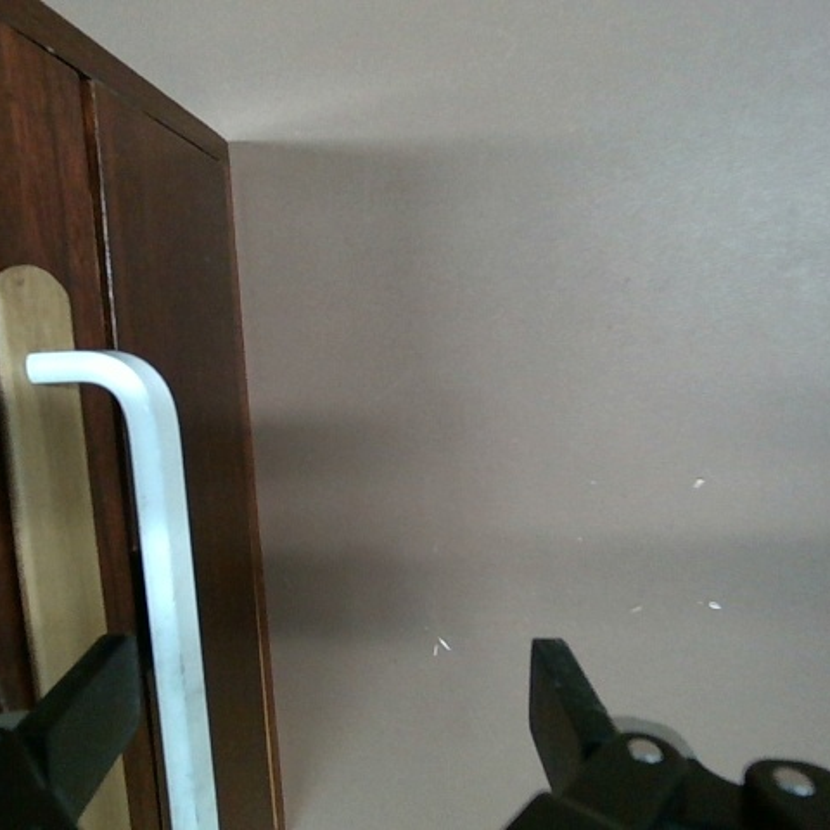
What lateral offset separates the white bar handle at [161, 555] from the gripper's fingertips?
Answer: left by 0.040 m
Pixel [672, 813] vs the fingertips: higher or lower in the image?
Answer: lower
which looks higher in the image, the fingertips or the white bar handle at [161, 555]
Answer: the white bar handle at [161, 555]
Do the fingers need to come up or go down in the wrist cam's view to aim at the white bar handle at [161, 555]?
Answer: up
